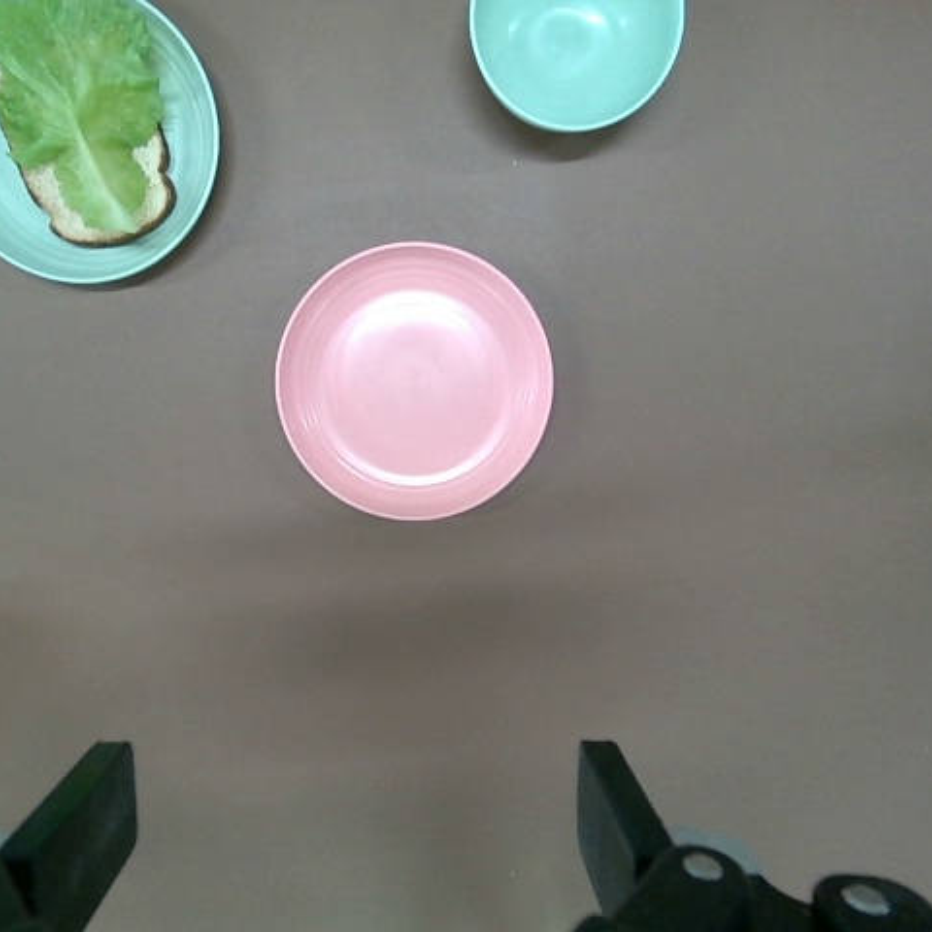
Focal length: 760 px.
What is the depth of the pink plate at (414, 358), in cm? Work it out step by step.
True size ≈ 19.8 cm
Opposite edges: (414, 243), (414, 519)
Size in the image = 519 − 243 = 276 px
Depth = focal length × true size ÷ size in the image = 760 × 19.8 ÷ 276 = 54.5 cm
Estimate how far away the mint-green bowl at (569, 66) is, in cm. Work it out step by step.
True size ≈ 12.2 cm
Opposite edges: (480, 66), (670, 66)
Size in the image = 670 − 480 = 190 px
Depth = focal length × true size ÷ size in the image = 760 × 12.2 ÷ 190 = 48.8 cm
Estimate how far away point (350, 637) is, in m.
0.59
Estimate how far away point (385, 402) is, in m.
0.56
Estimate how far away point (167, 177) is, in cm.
53.0
